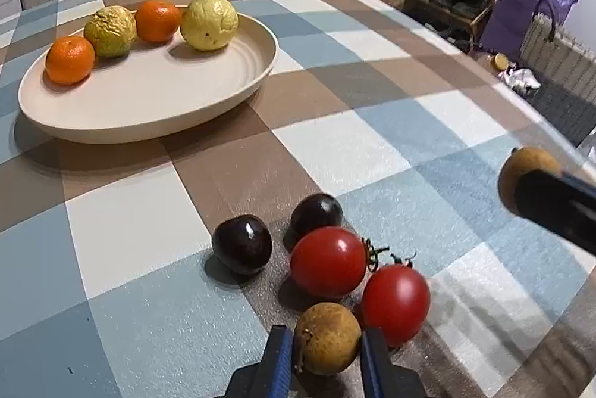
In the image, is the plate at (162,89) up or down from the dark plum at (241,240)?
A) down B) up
B)
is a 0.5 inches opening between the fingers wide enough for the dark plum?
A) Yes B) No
B)
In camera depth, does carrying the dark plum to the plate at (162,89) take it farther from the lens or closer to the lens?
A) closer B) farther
B)
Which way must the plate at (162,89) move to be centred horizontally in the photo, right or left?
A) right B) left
A)
